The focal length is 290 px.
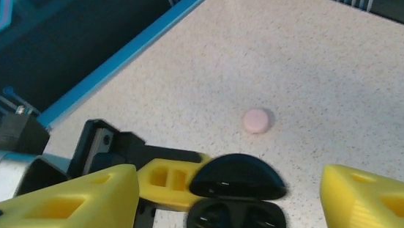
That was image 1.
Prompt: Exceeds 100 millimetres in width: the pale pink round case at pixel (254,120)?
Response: no

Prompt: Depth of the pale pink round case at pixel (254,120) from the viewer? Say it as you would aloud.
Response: five hundred fifteen millimetres

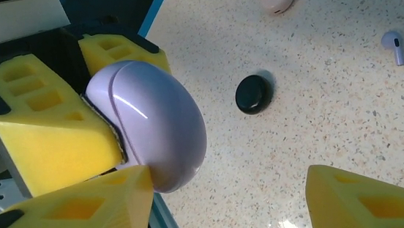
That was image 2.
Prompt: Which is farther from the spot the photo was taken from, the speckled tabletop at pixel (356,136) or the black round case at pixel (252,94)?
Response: the black round case

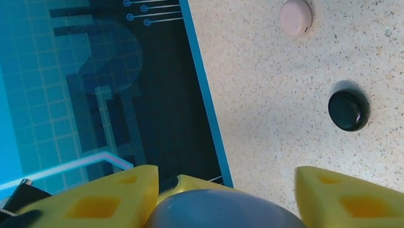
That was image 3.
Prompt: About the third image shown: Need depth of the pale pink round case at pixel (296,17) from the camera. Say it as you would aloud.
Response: three hundred sixty-five millimetres

